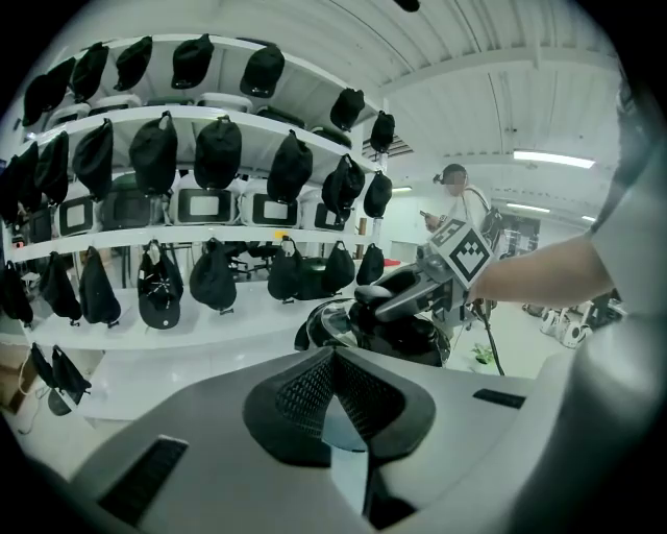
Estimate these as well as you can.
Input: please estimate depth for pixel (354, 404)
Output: 76 mm
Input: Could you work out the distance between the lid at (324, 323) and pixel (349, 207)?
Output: 639 mm
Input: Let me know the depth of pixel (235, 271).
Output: 2464 mm
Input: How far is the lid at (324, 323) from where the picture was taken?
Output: 228 mm
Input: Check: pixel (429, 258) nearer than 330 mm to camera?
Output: yes
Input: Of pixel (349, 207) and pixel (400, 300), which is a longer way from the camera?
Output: pixel (349, 207)
